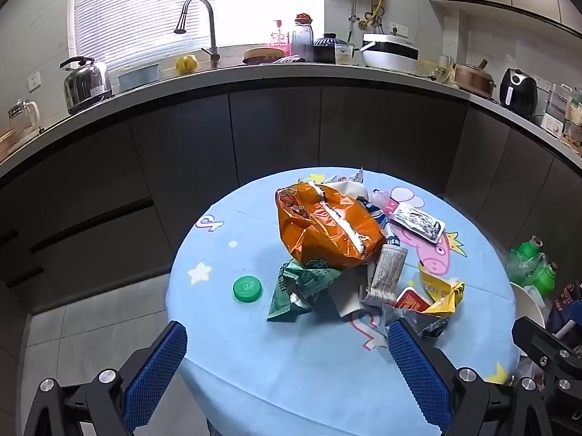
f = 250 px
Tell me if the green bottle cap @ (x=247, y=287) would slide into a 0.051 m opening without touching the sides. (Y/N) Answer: Y.
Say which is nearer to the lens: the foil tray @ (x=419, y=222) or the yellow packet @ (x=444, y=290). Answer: yellow packet
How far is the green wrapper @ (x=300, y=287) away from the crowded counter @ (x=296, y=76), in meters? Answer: 0.795
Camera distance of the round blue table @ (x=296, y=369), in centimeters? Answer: 24.2
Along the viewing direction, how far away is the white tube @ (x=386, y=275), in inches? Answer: 10.9
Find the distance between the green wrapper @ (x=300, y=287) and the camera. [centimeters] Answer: 25.1
